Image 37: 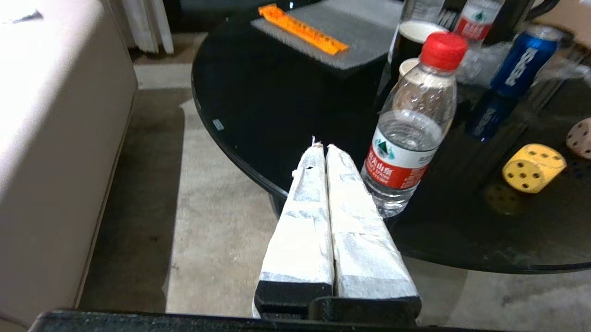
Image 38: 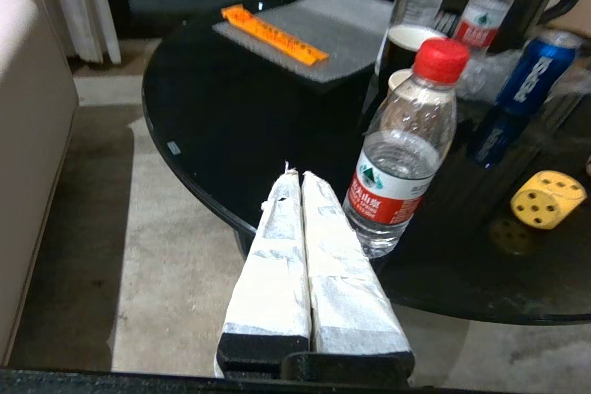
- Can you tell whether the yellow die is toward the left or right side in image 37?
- right
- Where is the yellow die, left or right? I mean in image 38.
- right
